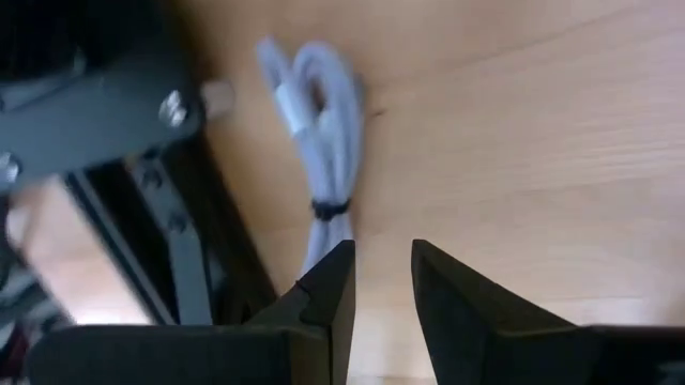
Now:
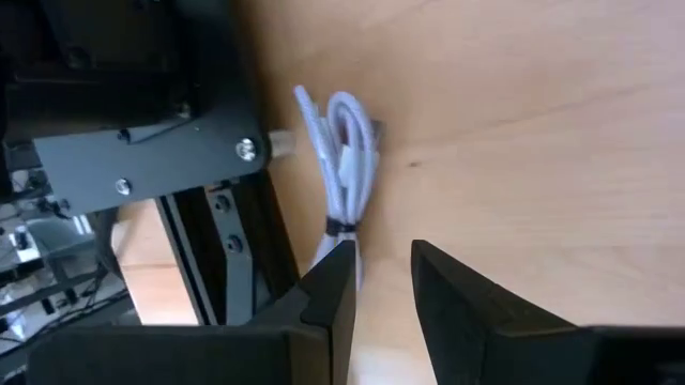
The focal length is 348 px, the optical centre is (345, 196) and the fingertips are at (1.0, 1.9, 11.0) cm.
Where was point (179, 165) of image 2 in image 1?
[82, 134]
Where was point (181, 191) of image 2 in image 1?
[92, 165]
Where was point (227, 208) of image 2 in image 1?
[159, 182]
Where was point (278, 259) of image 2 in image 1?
[230, 234]
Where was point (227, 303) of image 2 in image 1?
[177, 289]
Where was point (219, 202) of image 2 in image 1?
[148, 176]
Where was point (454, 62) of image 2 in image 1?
out of view
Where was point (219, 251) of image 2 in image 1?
[155, 231]
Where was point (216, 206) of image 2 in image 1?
[144, 181]
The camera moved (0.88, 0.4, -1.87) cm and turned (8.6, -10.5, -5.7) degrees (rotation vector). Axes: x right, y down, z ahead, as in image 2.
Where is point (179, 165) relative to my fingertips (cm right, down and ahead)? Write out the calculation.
In image 1: (82, 134)
Lens distortion: small
With the camera's turn undone = (82, 134) rotated by (-8.6, 10.5, 5.7) degrees = (178, 171)
Disparity in y = 171 - 165 = 6 px, too small to triangulate
Estimated depth ≈ 16.6 cm
Right of the camera = (x - centre x) × depth / focal length = (179 - 345) × 16.6 / 348 = -7.9 cm
Down from the camera = (y - centre y) × depth / focal length = (165 - 196) × 16.6 / 348 = -1.5 cm
From the fingertips = (right, down, depth) - fingertips = (-7.9, -1.5, 16.6) - (1.0, 1.9, 11.0) = (-8.9, -3.4, 5.6) cm
If I closed now, would that point be between the fingertips? no
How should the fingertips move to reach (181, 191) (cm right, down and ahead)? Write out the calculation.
In image 1: (92, 165)
Lens distortion: small
With the camera's turn undone = (92, 165) rotated by (-8.6, 10.5, 5.7) degrees = (181, 199)
Disparity in y = 199 - 191 = 8 px, too small to triangulate
Estimated depth ≈ 18.8 cm
Right of the camera = (x - centre x) × depth / focal length = (181 - 345) × 18.8 / 348 = -8.9 cm
Down from the camera = (y - centre y) × depth / focal length = (191 - 196) × 18.8 / 348 = -0.3 cm
From the fingertips = (right, down, depth) - fingertips = (-8.9, -0.3, 18.8) - (1.0, 1.9, 11.0) = (-9.9, -2.2, 7.8) cm
If I closed now, would that point be between the fingertips? no
